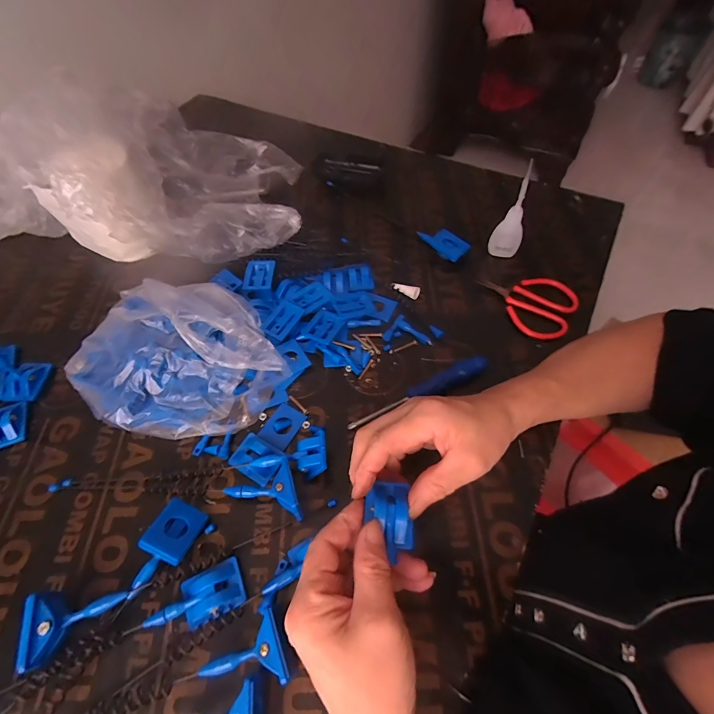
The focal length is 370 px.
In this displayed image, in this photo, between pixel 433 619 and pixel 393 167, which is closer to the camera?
pixel 433 619

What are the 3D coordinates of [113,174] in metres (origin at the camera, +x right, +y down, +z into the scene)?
(-0.261, -0.196, 0.393)

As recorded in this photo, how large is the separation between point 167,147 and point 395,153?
1.098 ft

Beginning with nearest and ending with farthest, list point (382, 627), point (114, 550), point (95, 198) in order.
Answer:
point (382, 627), point (114, 550), point (95, 198)

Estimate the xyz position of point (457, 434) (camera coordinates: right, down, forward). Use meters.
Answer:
(0.072, 0.056, 0.262)

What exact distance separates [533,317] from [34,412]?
0.544m

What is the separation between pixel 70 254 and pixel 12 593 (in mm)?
408

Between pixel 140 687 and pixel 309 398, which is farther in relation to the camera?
pixel 309 398

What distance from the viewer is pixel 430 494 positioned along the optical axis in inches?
10.14

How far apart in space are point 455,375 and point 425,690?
0.246 meters

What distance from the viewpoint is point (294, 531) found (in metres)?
0.312

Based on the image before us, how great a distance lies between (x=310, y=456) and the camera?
0.311 meters

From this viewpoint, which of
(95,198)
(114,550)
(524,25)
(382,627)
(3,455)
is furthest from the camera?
(524,25)

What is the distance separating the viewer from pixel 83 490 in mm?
332

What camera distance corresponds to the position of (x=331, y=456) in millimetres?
355

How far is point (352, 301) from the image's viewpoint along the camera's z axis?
0.425m

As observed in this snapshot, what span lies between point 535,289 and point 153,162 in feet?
1.572

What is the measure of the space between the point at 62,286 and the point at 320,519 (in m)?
0.451

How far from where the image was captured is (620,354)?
324 millimetres

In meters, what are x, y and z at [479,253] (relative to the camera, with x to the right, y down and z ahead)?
(0.160, -0.135, 0.479)

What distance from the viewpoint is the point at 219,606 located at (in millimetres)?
273

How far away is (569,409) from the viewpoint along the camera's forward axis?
12.42 inches
